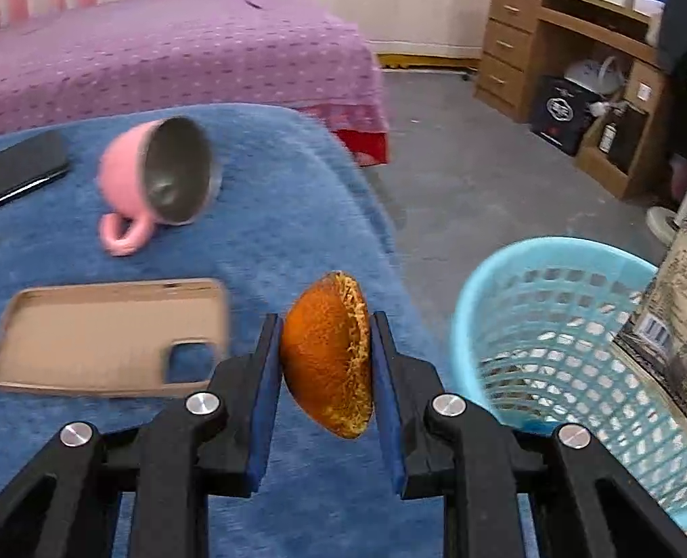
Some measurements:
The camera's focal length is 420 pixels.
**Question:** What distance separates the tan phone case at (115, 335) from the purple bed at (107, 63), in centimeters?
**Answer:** 86.0 cm.

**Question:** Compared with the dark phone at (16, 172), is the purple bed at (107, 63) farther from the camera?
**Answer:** Yes.

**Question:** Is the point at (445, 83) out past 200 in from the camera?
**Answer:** No.

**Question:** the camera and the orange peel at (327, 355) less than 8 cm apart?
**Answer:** No.

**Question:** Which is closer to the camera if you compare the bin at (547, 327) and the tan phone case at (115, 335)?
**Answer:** The tan phone case.

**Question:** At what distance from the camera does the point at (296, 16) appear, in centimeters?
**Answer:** 100.6 cm.

